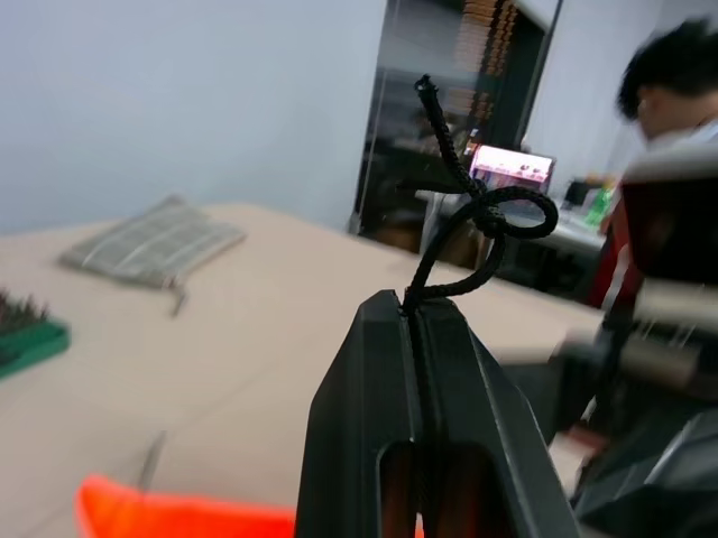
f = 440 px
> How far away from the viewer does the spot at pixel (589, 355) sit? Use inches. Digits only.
5.1
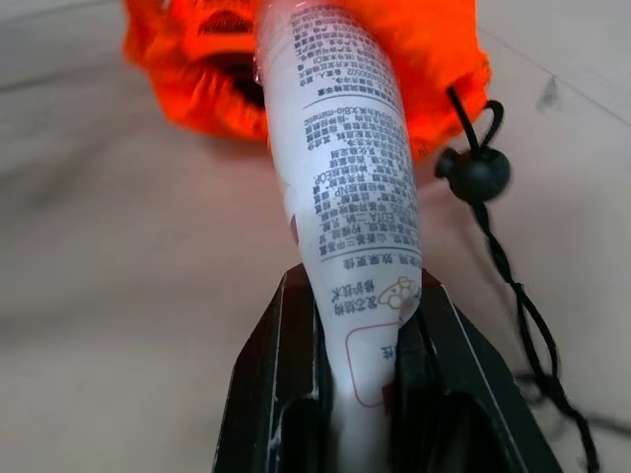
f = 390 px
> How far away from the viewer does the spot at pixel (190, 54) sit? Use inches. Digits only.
5.4
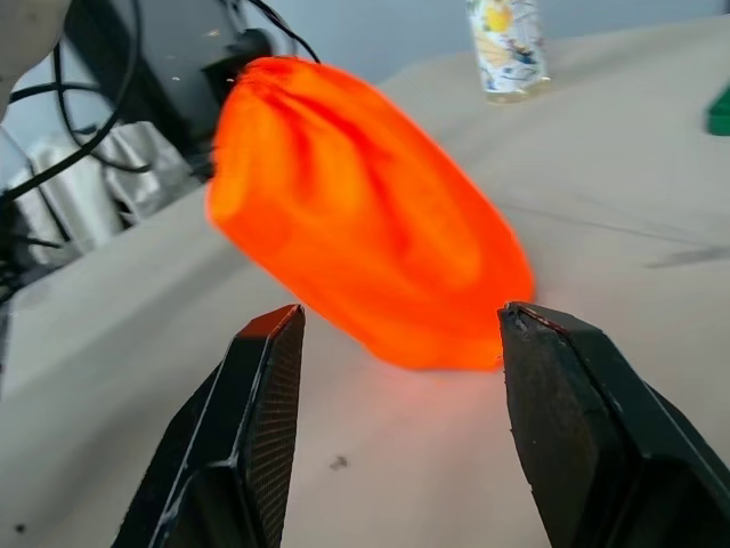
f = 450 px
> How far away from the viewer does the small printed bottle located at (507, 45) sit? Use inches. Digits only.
17.4
